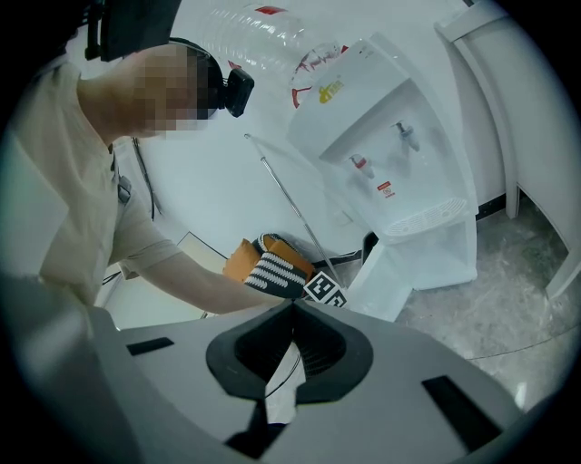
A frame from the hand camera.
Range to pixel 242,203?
It's about 105.8 cm away.
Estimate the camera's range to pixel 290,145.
Close to 58.0 cm.
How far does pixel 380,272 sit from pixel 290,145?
Looks like 66.3 cm.
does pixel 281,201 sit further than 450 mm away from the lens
Yep.
